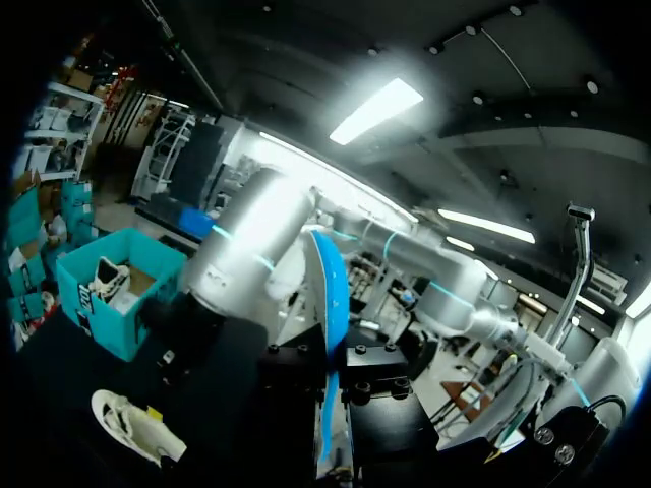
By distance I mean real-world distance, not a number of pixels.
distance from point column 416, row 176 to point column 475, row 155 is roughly 2.12 meters
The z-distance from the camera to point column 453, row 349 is 3.99 meters.
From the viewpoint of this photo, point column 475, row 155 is 2.68 meters away.
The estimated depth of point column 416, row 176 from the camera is 4.76 meters.
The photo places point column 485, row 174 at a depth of 3.03 meters.
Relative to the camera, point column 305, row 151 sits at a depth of 5.04 meters.
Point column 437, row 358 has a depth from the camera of 3.13 meters.
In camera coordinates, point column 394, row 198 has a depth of 5.63 meters.
